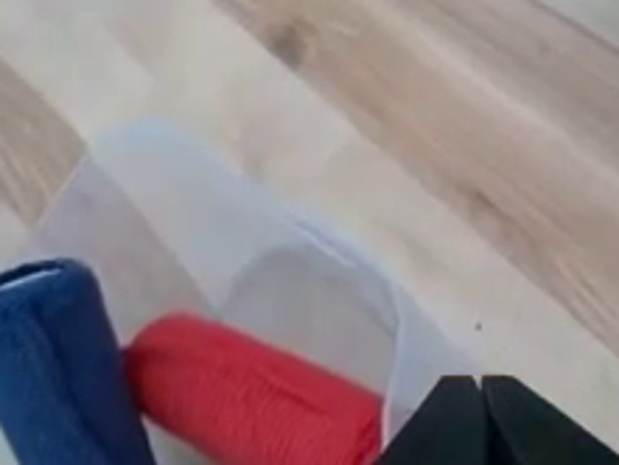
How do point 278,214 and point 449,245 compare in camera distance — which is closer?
point 449,245

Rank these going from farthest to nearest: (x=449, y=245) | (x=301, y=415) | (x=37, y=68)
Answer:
(x=37, y=68)
(x=449, y=245)
(x=301, y=415)

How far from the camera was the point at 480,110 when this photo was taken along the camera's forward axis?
12.50 inches

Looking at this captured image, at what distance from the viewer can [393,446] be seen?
8.2 cm

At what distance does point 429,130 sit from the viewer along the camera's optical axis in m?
0.33

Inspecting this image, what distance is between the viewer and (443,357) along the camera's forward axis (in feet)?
0.95

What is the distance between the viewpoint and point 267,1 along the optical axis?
1.313 ft

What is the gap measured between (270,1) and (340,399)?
0.20 metres

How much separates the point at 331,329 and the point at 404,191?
55 mm

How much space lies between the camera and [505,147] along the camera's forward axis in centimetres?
30.6

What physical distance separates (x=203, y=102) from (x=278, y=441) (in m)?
0.18

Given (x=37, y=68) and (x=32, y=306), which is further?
(x=37, y=68)

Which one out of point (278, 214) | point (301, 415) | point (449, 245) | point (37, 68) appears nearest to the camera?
point (301, 415)

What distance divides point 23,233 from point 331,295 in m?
0.18

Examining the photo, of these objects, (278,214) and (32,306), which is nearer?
(32,306)

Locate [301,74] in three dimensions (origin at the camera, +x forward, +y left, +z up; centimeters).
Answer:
(37.2, 0.2, 6.4)

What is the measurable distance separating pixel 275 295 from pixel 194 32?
0.15 m

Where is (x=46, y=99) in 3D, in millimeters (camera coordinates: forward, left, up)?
(460, 127, 65)

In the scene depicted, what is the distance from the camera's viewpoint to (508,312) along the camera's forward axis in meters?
0.28

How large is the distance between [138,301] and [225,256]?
4.4cm

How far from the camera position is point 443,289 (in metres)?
0.30

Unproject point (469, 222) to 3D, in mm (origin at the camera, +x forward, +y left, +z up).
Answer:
(303, -54, 3)

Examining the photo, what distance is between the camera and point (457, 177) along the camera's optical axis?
1.023 feet
